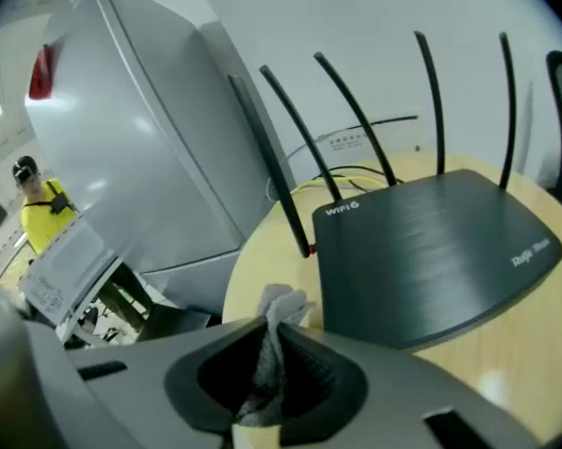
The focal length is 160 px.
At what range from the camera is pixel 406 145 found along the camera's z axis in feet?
1.163

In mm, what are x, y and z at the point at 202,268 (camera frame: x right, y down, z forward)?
(-211, 116, 392)

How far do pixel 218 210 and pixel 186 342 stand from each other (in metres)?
0.277

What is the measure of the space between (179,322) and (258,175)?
2.189 feet

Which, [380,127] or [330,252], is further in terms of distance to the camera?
[380,127]

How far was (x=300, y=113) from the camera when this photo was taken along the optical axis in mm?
418

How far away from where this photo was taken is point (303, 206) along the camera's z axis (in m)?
0.321

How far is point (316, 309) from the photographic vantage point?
148 mm

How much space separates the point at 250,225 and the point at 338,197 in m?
0.280

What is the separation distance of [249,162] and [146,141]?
399mm

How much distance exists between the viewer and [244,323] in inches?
3.52

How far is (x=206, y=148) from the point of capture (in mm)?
332

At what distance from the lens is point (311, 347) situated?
0.220 ft

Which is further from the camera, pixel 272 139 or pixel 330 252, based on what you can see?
pixel 272 139

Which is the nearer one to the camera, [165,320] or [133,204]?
[133,204]

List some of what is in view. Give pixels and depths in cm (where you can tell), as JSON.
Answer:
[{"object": "crumpled grey cloth", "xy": [282, 306], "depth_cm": 11.3}, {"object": "router", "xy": [434, 254]}]

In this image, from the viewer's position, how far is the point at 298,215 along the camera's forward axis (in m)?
0.165

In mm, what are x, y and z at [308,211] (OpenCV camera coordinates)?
(52, -24, 298)
